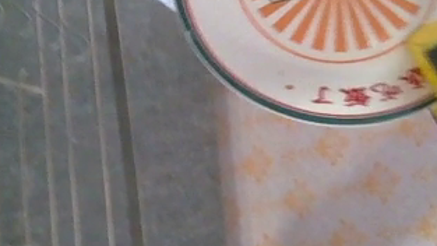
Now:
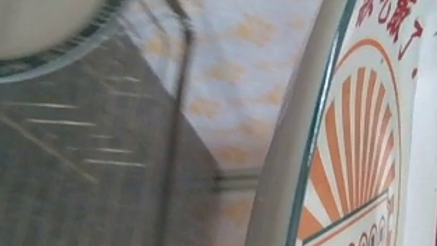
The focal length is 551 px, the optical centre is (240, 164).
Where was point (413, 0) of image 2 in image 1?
moved
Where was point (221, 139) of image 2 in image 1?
hidden
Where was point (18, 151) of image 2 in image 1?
out of view
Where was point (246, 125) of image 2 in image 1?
out of view
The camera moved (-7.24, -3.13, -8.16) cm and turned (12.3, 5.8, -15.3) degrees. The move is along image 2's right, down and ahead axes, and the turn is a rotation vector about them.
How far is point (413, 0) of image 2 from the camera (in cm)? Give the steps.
In image 1: it moved, so can't triangulate
Depth ≈ 14.6 cm
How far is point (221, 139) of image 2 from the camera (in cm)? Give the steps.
In image 1: hidden, so can't triangulate
Depth ≈ 92.1 cm
